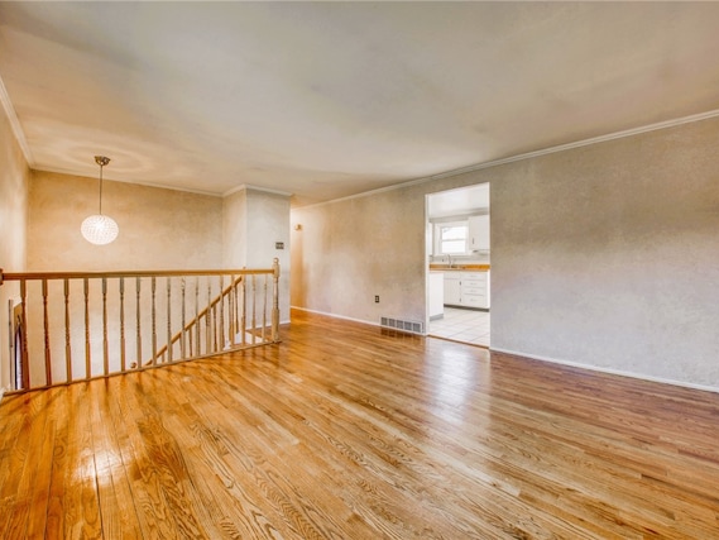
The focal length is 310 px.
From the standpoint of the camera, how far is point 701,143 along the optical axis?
270 centimetres

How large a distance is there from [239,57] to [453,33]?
4.12 feet

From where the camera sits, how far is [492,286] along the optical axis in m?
3.91

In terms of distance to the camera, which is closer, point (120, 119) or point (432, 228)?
point (120, 119)

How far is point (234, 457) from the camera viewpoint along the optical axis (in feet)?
5.59

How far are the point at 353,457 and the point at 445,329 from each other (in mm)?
3700

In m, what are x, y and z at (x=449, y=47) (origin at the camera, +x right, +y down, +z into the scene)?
(0.52, -1.30, 1.80)

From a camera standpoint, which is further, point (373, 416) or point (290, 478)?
point (373, 416)

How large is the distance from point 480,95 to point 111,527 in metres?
3.23

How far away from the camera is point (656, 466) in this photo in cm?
174

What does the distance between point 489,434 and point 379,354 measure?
5.77ft

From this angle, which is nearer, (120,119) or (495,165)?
(120,119)

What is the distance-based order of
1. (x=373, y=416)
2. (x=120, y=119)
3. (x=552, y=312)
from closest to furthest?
(x=373, y=416) → (x=120, y=119) → (x=552, y=312)

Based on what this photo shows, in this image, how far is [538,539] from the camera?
1.25m

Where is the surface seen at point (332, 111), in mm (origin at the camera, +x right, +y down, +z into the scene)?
(-226, -1309, 2528)

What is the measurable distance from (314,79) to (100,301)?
467 cm

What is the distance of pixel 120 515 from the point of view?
1283 millimetres

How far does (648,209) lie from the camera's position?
9.59 feet

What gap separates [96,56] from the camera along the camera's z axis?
1811 mm

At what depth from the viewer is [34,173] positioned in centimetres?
400

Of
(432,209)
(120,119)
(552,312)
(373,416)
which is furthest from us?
(432,209)

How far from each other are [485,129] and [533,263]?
1633 millimetres

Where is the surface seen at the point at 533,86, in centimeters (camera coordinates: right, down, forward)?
(123, -130, 221)
